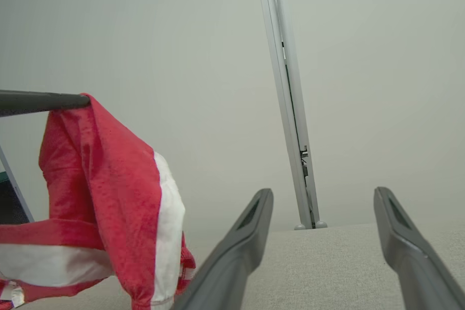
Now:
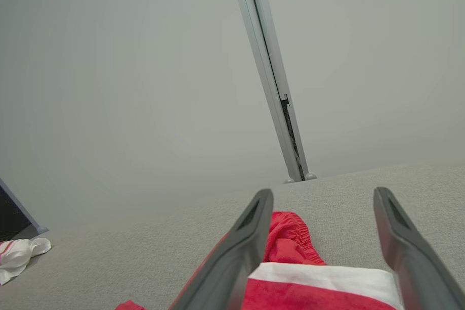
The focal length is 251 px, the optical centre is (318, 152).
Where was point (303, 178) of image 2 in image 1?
[314, 225]
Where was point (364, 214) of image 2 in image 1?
[379, 267]
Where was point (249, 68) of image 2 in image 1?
[272, 117]
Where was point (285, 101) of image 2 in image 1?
[304, 152]
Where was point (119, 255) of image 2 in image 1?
hidden
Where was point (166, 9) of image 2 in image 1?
[206, 62]
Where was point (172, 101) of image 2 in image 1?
[197, 142]
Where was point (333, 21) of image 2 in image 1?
[352, 83]
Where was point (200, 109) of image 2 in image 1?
[223, 151]
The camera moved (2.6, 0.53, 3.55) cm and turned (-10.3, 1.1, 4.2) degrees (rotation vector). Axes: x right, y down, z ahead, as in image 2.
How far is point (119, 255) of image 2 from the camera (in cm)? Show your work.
Match in image 1: hidden, so can't triangulate
Estimated depth ≈ 38.3 cm
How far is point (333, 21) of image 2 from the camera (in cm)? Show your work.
Match in image 1: (352, 83)
Lens distortion: small
Corrected for the turn = (352, 83) rotated by (10.3, -1.1, -4.2) degrees = (342, 29)
Parallax in x = 342 − 333 = 9 px, too small to triangulate
Estimated depth ≈ 64.9 cm
